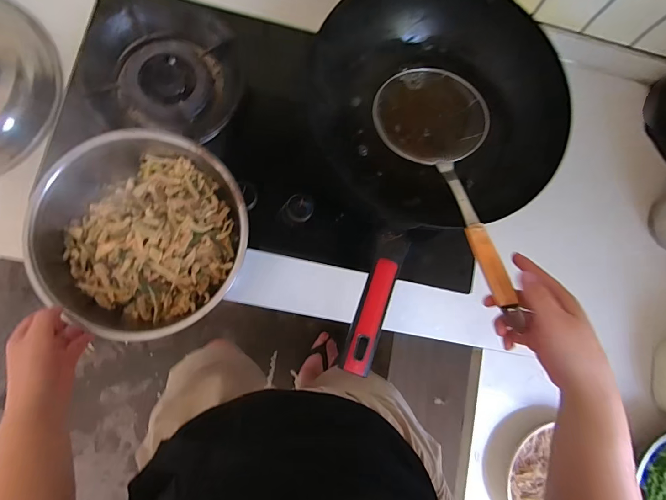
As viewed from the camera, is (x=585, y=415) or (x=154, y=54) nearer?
(x=585, y=415)

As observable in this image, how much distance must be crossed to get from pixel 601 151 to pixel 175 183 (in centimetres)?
82.6

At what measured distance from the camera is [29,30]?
0.571 m

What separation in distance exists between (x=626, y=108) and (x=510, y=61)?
1.229 ft

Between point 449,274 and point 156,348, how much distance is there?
1066 millimetres

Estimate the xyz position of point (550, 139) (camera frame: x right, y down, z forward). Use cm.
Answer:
(29.1, -14.8, 48.8)

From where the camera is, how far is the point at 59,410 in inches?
15.27

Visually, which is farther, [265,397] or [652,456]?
[652,456]

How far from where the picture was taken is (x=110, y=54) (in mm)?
551

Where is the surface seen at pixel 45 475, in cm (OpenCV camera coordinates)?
(-27.8, 21.8, 35.3)

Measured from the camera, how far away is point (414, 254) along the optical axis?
622mm

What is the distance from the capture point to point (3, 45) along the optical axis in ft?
1.747

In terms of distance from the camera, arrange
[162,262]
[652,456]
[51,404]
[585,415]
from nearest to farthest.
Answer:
[585,415] → [51,404] → [162,262] → [652,456]

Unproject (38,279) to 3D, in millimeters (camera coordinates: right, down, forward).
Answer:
(-382, 38, 473)

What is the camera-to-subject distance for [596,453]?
0.313m

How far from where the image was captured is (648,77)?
0.689 metres

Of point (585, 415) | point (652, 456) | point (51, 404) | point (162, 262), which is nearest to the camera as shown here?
point (585, 415)

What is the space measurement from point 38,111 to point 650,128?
1.104 metres

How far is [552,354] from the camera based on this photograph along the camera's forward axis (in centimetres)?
35.1

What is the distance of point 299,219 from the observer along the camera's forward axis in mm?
580

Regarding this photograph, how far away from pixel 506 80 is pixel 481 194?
175 millimetres

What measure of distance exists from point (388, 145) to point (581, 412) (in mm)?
381

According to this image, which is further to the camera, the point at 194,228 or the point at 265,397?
the point at 194,228
